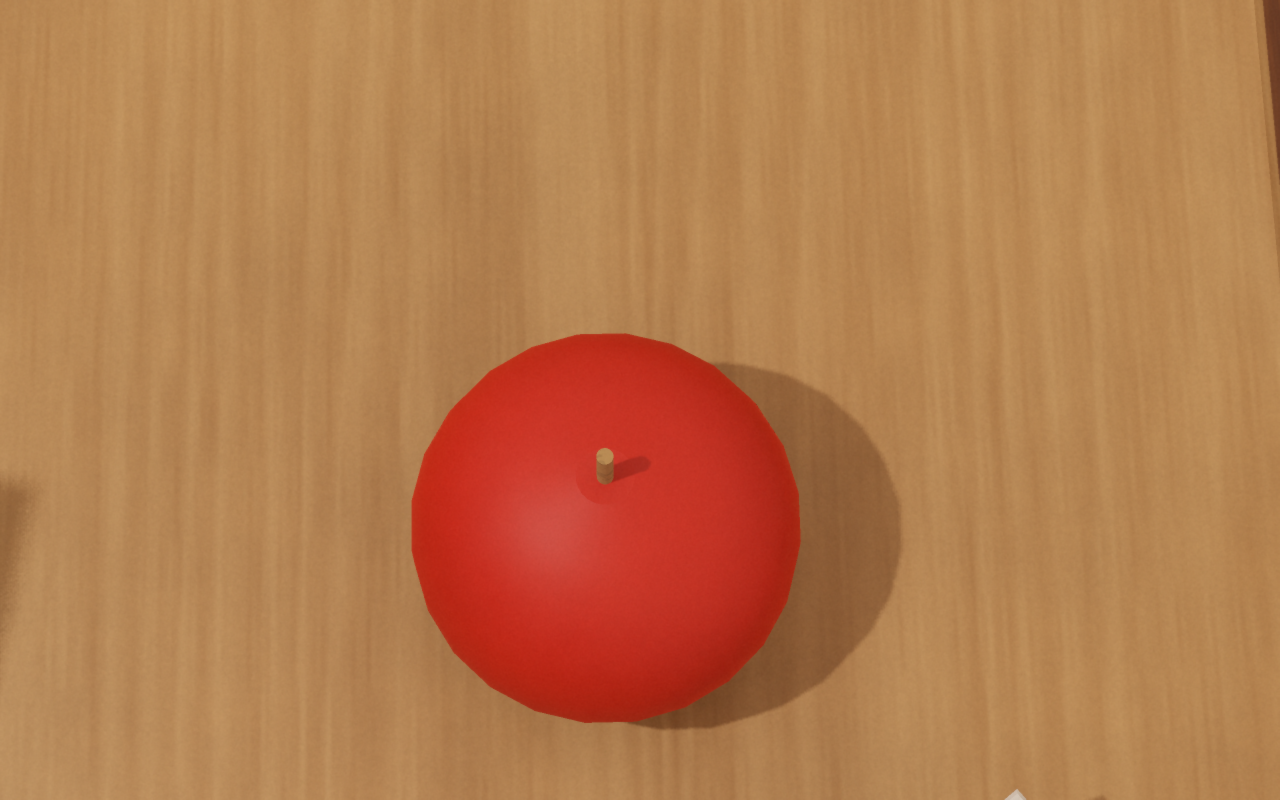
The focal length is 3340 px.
**How far off is pixel column 631, row 366 from whoever took this picture in centimetres? Leave out the unit.**
50.7

**Tell me the distance between the camera and pixel column 727, row 561. I need it in centimetres. Leave out the unit.**
50.0

**What distance is pixel column 447, row 79 from the camera at in centimetres? Leave out the unit.**
57.7

